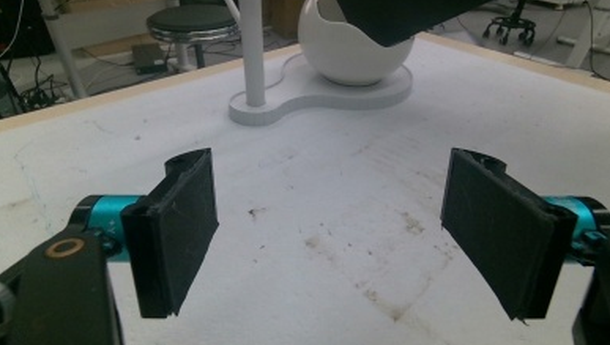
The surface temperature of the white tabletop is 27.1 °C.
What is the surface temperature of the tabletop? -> 27.1 °C
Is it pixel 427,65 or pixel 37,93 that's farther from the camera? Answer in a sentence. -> Of pixel 427,65 and pixel 37,93, the one with the larger depth is pixel 37,93.
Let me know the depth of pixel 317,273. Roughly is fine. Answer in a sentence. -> The picture puts pixel 317,273 at a depth of 21 cm.
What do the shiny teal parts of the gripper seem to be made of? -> They seem to be made of metal with a coloured finish.
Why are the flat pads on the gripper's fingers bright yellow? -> They aren't yellow; they're black.
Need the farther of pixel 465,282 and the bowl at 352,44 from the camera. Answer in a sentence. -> When pixel 465,282 and the bowl at 352,44 are compared by camera distance, the farther is the bowl at 352,44.
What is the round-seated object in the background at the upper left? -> A stool.
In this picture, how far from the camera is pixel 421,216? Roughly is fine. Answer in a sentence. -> Pixel 421,216 lies at roughly 26 cm from the camera.
